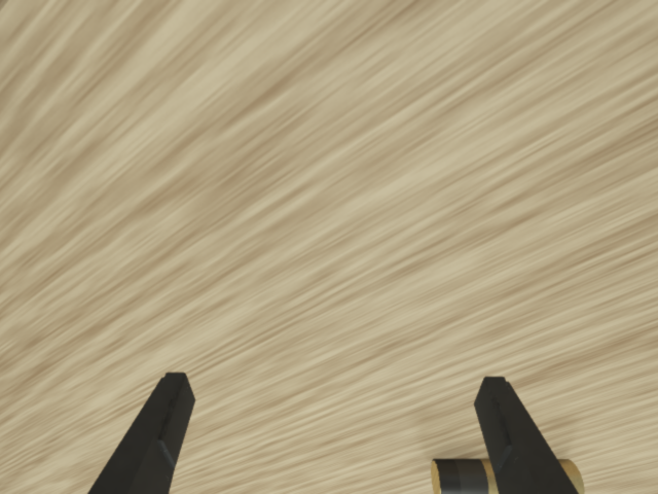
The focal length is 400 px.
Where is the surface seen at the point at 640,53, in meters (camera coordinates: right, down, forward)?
(0.068, -0.042, 0.089)

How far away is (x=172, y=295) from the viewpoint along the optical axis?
133 millimetres

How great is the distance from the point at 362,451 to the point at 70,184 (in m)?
0.166

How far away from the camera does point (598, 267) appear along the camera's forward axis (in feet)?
0.409

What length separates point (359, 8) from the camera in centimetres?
8.4

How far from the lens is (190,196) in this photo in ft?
0.362

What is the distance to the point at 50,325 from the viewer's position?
0.141 metres

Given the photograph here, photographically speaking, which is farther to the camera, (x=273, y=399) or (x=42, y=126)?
(x=273, y=399)

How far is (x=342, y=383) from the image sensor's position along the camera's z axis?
161mm

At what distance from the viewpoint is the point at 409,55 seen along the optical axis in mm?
89

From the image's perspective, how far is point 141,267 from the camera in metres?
0.125

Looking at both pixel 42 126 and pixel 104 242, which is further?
pixel 104 242

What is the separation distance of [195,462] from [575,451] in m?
0.184

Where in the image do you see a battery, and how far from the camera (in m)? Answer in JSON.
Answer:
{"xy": [480, 475], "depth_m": 0.184}

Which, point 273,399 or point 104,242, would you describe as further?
point 273,399

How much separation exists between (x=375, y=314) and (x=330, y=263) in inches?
1.06

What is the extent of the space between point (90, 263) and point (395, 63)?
10.6 cm

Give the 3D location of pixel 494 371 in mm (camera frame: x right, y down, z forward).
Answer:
(64, 48, 156)
